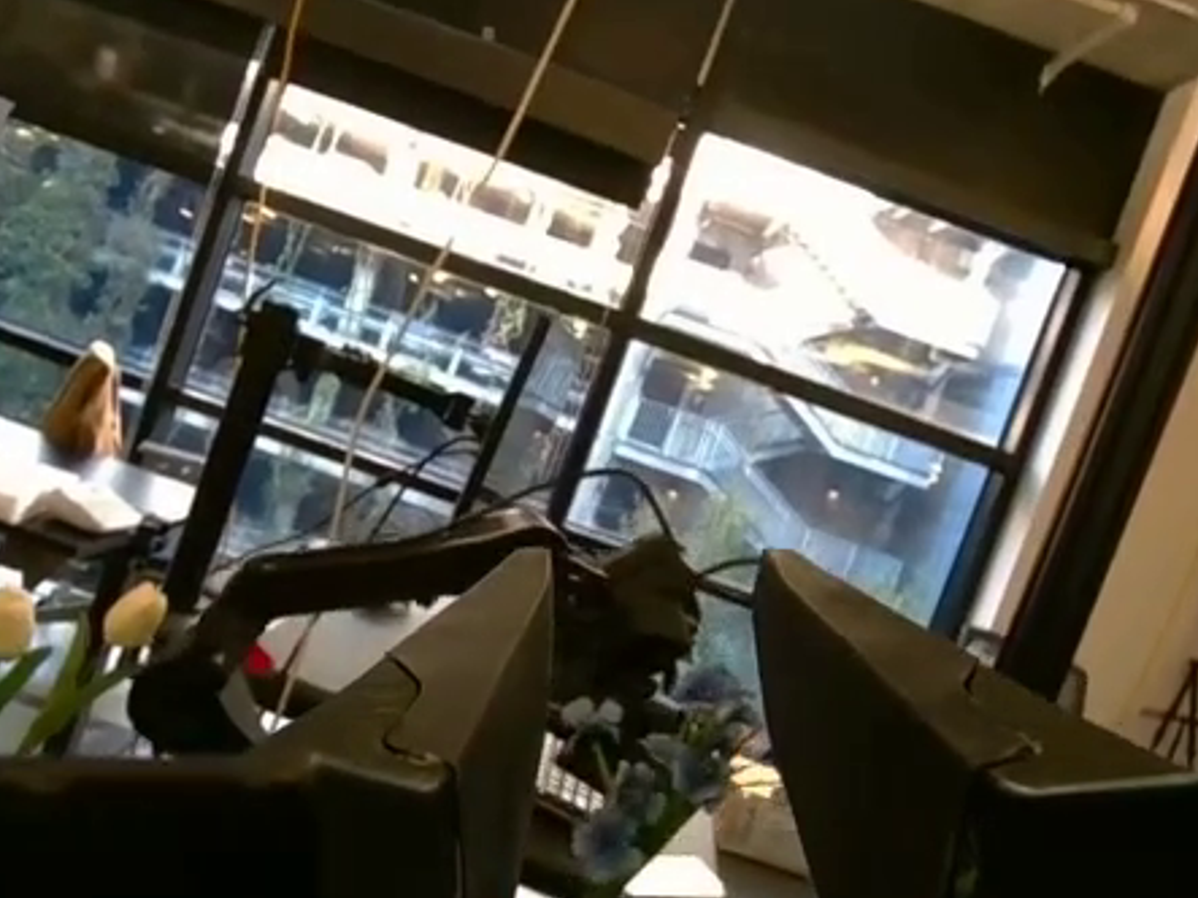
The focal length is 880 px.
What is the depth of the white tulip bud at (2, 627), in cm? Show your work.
Actual size ≈ 4.2 cm
Edges: (2, 588), (2, 658)
Apparent size = 658 - 588 = 70 px
Distance = focal length * actual size / apparent size = 880 * 4.2 / 70 = 52.8 cm
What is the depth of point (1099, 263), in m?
3.405
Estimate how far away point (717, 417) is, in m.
3.579
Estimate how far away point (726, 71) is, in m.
3.364
